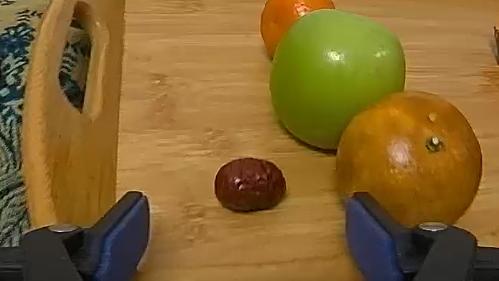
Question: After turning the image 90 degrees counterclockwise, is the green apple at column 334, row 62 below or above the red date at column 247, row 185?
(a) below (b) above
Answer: b

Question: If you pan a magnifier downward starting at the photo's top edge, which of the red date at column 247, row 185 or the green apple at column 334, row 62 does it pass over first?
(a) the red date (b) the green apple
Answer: b

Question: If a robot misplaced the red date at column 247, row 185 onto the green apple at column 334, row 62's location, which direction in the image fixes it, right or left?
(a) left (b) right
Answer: a

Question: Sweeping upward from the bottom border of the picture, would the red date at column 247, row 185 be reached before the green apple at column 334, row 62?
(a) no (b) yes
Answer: b

